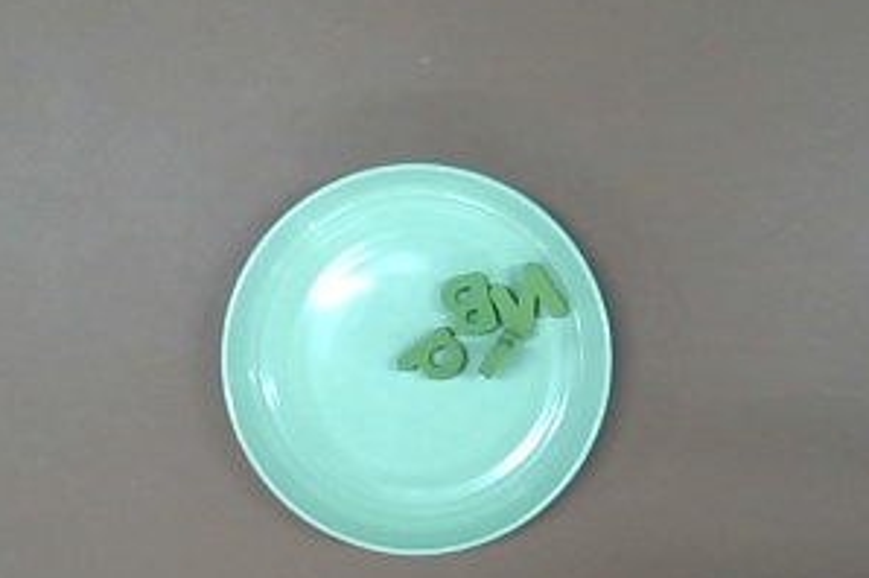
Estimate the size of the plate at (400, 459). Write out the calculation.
Real size ≈ 19.9 cm
Opposite edges: (417, 164), (417, 553)
Size in the image = 553 - 164 = 389 px
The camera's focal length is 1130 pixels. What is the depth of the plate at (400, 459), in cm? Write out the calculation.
Depth = focal length × real size / size in the image = 1130 × 19.9 / 389 = 57.8 cm
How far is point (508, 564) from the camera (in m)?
0.615
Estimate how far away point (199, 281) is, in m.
0.602
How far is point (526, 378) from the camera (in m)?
0.594
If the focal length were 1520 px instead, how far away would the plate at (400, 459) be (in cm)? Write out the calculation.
Depth = focal length × real size / size in the image = 1520 × 19.9 / 389 = 77.8 cm
